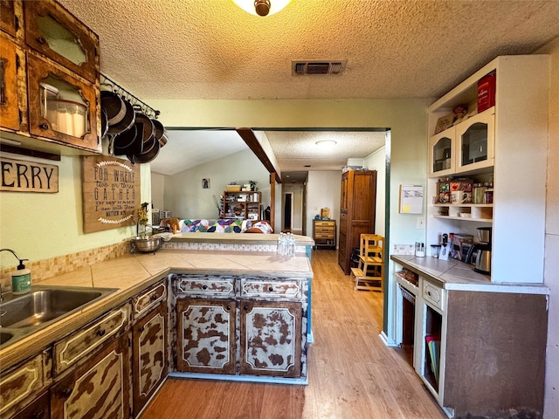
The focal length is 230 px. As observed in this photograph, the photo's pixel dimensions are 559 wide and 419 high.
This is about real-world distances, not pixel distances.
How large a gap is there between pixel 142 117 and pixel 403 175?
2.28 meters

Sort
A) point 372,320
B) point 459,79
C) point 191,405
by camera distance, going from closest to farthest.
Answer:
point 191,405
point 459,79
point 372,320

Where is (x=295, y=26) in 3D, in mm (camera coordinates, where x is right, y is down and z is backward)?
(89, -1003, -1261)

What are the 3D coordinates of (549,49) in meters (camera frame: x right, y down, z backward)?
(1.62, -0.96, -1.38)

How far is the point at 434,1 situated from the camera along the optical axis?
1098 mm

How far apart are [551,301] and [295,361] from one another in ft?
5.28

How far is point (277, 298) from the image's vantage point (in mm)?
1618

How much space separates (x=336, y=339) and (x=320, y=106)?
7.32 ft

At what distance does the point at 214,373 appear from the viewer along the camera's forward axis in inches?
66.5

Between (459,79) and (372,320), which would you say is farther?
(372,320)

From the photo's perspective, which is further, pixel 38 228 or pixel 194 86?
pixel 194 86

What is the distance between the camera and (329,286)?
143 inches

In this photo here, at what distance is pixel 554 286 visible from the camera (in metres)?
1.35

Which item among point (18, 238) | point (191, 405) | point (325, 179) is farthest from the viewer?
point (325, 179)

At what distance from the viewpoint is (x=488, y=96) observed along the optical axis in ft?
4.88

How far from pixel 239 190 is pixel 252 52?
5936mm

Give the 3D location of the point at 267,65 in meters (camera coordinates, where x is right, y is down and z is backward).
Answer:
(-0.08, -1.01, -1.61)

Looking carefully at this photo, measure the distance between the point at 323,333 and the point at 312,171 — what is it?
501cm

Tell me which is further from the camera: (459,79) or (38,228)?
(459,79)

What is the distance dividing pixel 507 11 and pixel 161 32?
71.7 inches

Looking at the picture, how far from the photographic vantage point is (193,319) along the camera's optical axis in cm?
166

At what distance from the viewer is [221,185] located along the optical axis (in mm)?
7715

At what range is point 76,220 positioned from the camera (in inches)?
60.7
